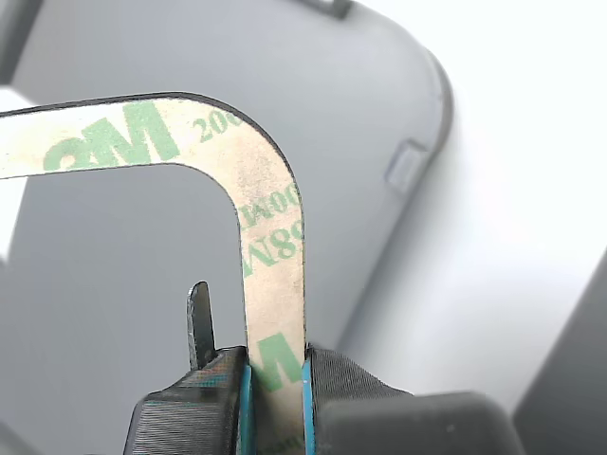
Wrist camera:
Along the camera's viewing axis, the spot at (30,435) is 261 mm out.
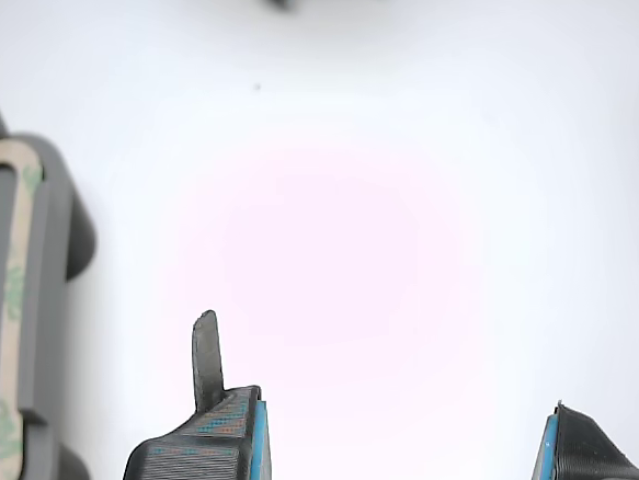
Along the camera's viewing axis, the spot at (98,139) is 365 mm out.
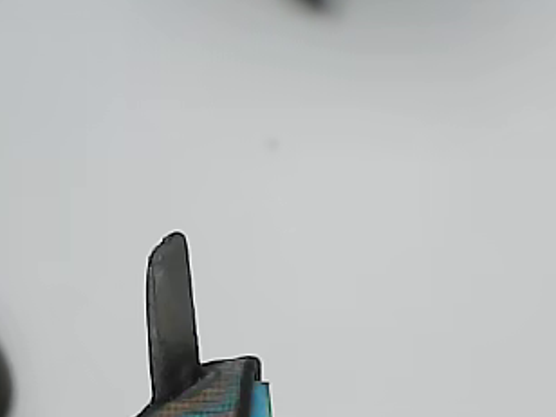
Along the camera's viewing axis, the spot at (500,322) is 350 mm out.
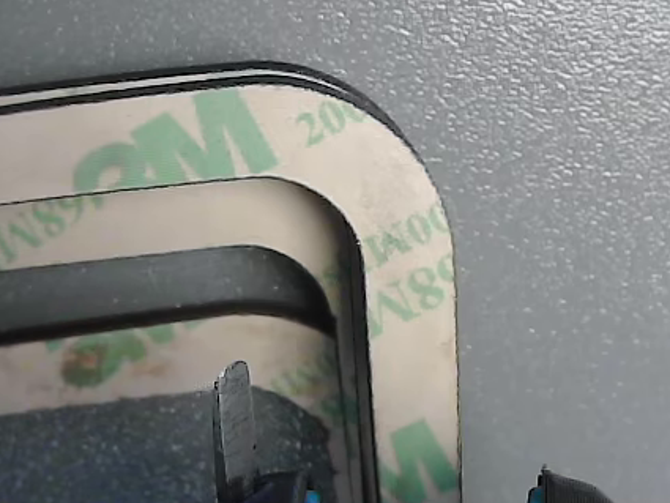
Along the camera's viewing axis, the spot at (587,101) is 146 mm out.
